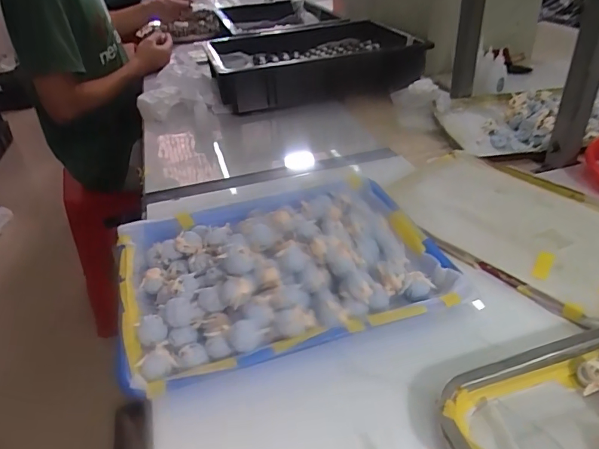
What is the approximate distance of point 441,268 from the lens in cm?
46.2

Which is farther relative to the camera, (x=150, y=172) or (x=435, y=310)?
(x=150, y=172)

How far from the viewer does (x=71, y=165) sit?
1235 mm

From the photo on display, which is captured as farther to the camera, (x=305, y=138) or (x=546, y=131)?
(x=305, y=138)

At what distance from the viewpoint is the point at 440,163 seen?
67.7cm

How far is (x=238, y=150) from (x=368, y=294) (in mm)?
656

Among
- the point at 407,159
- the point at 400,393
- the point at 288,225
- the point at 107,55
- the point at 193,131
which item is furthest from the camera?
the point at 107,55

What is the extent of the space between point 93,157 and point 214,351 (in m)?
0.960

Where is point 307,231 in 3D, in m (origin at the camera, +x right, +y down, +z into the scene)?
(0.009, 0.008, 0.509)

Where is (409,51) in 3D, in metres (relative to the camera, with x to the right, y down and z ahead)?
(0.243, -0.381, 0.990)

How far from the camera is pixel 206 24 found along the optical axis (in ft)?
5.509

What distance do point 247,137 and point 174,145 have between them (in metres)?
0.170

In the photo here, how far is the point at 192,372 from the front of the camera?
1.233 ft

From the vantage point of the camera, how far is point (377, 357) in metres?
0.398

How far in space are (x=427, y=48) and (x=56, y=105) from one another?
91.6cm

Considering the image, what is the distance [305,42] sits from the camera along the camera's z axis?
3.844 feet

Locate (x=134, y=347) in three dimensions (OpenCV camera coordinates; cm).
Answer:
(-14.8, 11.0, 40.3)

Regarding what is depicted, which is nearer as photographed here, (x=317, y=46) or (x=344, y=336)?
(x=344, y=336)

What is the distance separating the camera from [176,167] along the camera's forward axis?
1073 millimetres

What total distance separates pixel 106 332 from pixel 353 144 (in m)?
1.036

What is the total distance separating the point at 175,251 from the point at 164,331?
99 millimetres

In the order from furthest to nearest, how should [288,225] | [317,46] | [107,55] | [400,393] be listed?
1. [317,46]
2. [107,55]
3. [288,225]
4. [400,393]

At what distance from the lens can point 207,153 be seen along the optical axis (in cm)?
99.8
